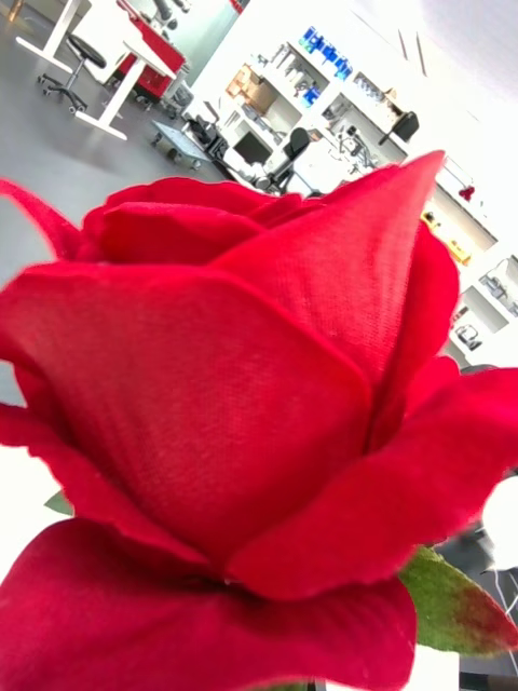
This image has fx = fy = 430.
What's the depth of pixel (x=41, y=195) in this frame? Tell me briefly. It's 2.40 meters away.
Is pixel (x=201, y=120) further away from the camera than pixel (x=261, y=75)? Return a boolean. false
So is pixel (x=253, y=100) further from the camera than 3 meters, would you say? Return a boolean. true
